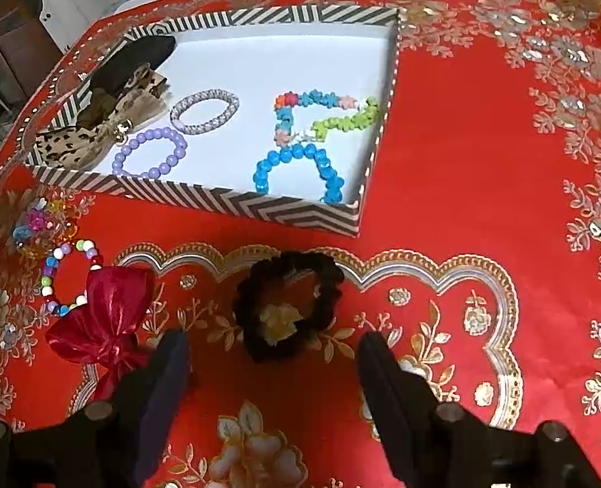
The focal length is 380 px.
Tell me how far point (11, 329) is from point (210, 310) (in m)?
0.20

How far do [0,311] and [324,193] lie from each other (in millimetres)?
308

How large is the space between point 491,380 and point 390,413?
13.6cm

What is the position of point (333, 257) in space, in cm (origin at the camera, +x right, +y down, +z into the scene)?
(2.0, 0.8, 23.0)

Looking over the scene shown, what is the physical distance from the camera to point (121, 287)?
0.22 metres

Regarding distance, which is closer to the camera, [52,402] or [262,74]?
[52,402]

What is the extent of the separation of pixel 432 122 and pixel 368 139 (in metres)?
0.06

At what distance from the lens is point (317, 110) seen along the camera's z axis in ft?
0.94

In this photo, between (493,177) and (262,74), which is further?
(262,74)

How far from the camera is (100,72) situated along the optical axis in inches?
13.31

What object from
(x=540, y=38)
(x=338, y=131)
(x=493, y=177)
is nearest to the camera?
(x=493, y=177)

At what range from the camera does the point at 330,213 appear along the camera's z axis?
211mm

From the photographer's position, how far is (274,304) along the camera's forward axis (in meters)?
0.22

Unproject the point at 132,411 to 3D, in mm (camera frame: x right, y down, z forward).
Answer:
(-37, 38, 72)

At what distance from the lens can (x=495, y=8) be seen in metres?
0.34

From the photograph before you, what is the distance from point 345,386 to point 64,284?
0.755 feet

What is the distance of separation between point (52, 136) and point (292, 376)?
11.38 inches

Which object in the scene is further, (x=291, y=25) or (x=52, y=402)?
(x=291, y=25)

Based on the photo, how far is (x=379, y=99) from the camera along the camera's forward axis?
11.10 inches

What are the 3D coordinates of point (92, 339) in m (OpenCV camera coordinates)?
(-0.132, 0.062, 0.208)

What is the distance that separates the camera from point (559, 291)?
0.624ft

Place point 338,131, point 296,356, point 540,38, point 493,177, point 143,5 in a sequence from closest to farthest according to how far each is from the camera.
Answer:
1. point 296,356
2. point 493,177
3. point 338,131
4. point 540,38
5. point 143,5

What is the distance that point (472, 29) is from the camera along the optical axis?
0.32 metres
